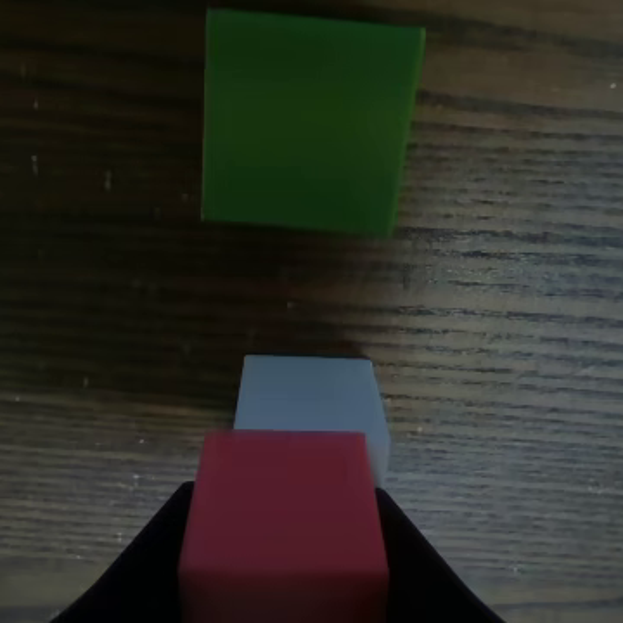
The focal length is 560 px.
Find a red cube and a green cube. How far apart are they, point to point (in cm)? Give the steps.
Red cube: at (281, 559), depth ≈ 6.8 cm
Green cube: at (312, 78), depth ≈ 6.8 cm
Gap in the image plane ≈ 5.9 cm
Depth gap = 6.8 - 6.8 = 0.0 cm
Distance = sqrt(gap in the image plane^2 + depth gap^2) = sqrt(5.9^2 + 0.0^2) = 5.9 cm
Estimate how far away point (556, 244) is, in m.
0.103
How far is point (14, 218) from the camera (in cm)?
10.3
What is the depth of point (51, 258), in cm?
10.6
